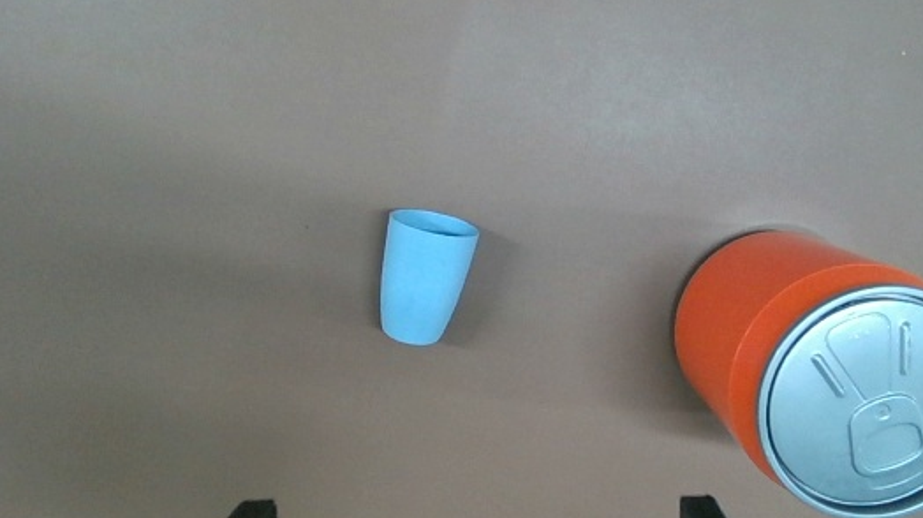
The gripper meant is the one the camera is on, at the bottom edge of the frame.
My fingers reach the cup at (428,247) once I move 66 mm left, 23 mm up and 408 mm forward.
